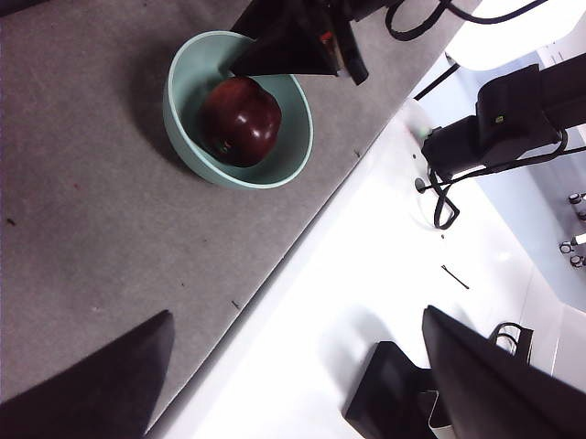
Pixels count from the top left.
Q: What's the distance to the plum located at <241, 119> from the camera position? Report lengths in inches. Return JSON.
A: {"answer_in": 12.0}
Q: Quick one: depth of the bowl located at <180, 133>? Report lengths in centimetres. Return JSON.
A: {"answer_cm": 26.9}
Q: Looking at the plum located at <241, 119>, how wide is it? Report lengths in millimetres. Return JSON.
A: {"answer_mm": 63}
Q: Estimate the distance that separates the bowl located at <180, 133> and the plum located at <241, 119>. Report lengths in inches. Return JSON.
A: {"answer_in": 2.1}
